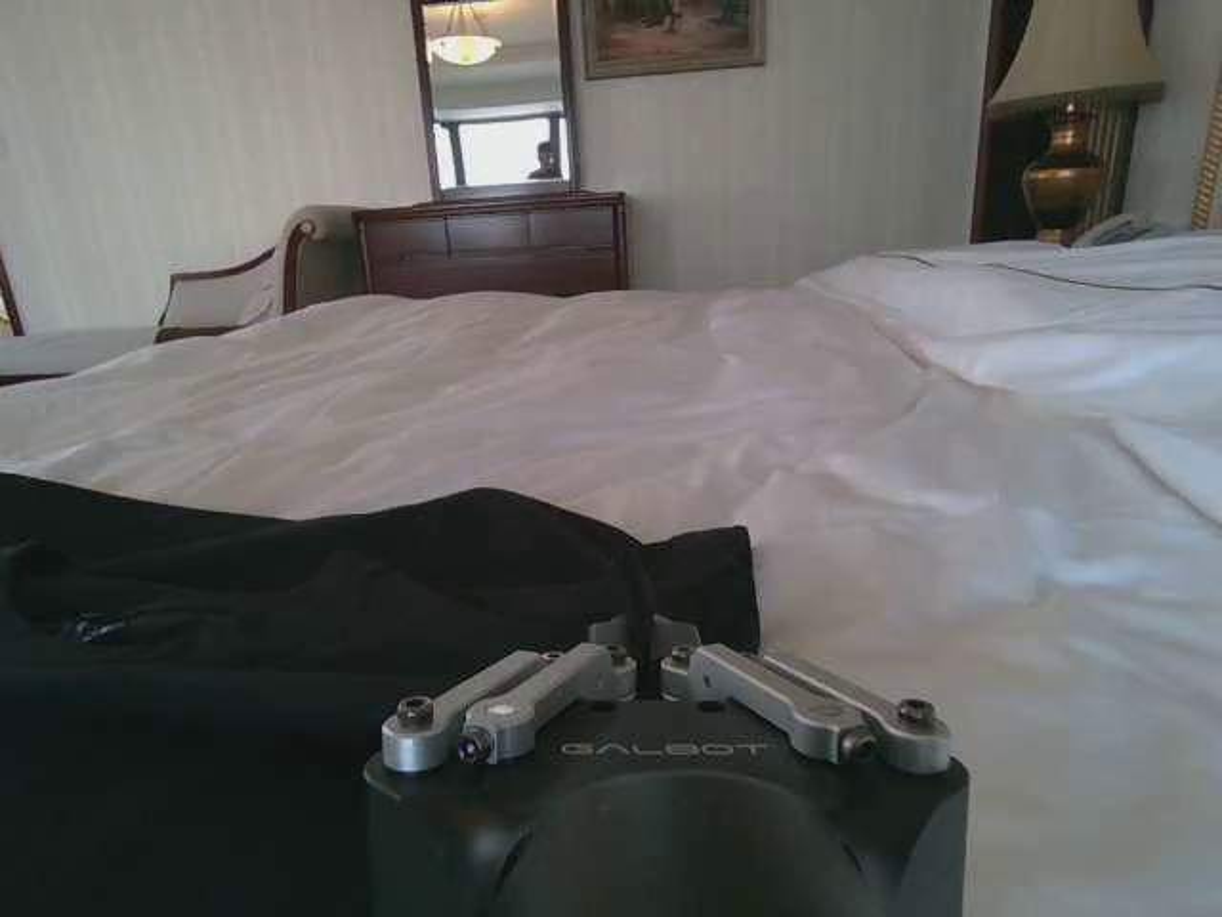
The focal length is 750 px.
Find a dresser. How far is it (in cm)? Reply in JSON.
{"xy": [548, 243], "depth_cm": 313.0}
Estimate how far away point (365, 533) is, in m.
0.38
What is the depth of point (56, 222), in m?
3.75
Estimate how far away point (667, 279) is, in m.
3.59
